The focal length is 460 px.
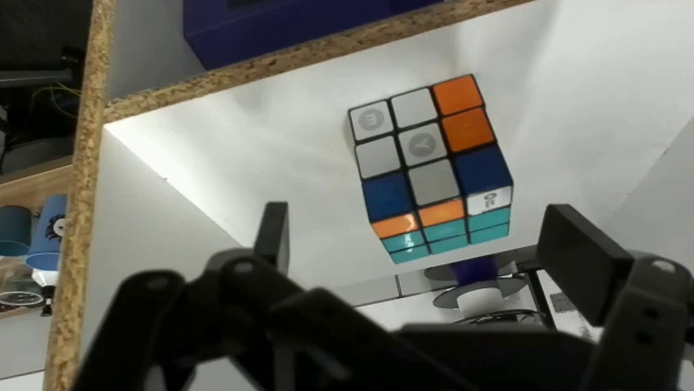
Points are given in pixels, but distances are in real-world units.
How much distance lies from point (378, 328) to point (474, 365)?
0.061 feet

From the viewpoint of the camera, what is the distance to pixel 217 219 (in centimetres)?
27.7

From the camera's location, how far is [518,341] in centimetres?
9.2

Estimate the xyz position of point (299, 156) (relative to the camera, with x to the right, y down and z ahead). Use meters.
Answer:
(-0.025, -0.020, 0.237)

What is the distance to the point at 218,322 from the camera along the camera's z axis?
113 millimetres

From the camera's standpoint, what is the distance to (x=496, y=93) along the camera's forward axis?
0.22 metres

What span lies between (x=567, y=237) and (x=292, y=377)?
0.09 metres

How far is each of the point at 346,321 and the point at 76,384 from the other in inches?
1.89

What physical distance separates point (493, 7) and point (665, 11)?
0.07 m

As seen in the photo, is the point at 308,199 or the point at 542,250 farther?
the point at 308,199

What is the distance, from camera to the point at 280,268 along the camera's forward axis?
0.444 feet

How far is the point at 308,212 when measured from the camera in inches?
11.31

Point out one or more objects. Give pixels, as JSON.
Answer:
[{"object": "multicoloured plastic cube", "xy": [429, 161]}]

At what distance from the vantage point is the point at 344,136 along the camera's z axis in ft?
0.75

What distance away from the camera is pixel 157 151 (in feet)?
0.71

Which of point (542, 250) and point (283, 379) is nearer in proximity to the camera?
point (283, 379)

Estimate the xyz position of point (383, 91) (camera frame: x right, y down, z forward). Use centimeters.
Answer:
(1.6, -4.7, 20.6)

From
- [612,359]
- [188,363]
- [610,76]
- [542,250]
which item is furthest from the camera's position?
[610,76]
